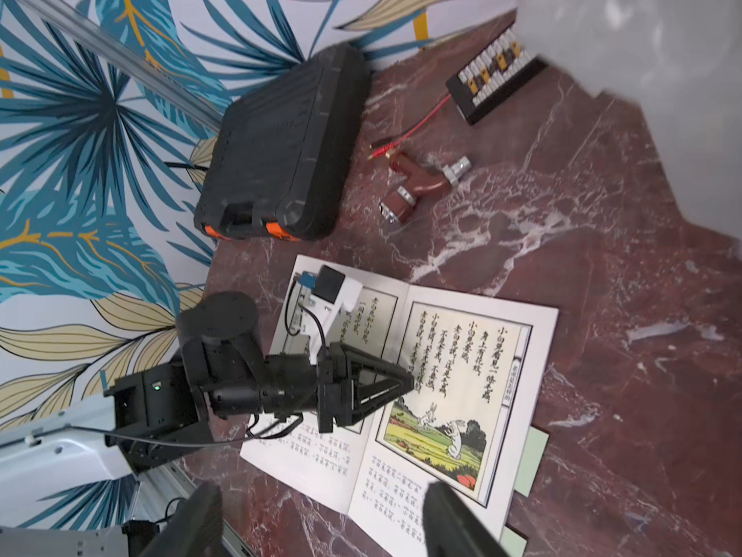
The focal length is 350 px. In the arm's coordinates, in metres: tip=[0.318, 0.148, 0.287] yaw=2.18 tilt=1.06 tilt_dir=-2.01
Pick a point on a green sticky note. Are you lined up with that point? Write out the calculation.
Green sticky note: at (536, 442)
Going straight down, the gripper lands at: (544, 471)
Gap right in the picture ≈ -0.002 m
Gap up in the picture ≈ 0.022 m
Picture right, in the arm's axes = (cos(yaw), sin(yaw)) = (cos(2.18), sin(2.18)) = (-0.572, 0.820)
Picture up, in the arm's axes = (-sin(yaw), cos(yaw)) = (-0.820, -0.572)
Move = gap right × picture right + gap up × picture up = -0.002 × (-0.572, 0.820) + 0.022 × (-0.820, -0.572) = (-0.017, -0.014) m
Target = tip + move = (0.318, 0.148) + (-0.017, -0.014) = (0.301, 0.134) m
Length of the move = √((-0.017)² + (-0.014)²) = 0.022 m
Lined up (within 0.02 m)? 0.022 ≥ 0.02, so no
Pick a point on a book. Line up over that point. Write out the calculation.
Book: at (471, 344)
Going straight down, the gripper lands at: (544, 471)
Gap right in the picture ≈ -0.043 m
Gap up in the picture ≈ 0.110 m
Picture right, in the arm's axes = (cos(yaw), sin(yaw)) = (cos(2.18), sin(2.18)) = (-0.572, 0.820)
Picture up, in the arm's axes = (-sin(yaw), cos(yaw)) = (-0.820, -0.572)
Move = gap right × picture right + gap up × picture up = -0.043 × (-0.572, 0.820) + 0.110 × (-0.820, -0.572) = (-0.066, -0.098) m
Target = tip + move = (0.318, 0.148) + (-0.066, -0.098) = (0.252, 0.050) m
Length of the move = √((-0.066)² + (-0.098)²) = 0.118 m
Already lined up (within 0.02 m)? 0.118 ≥ 0.02, so no
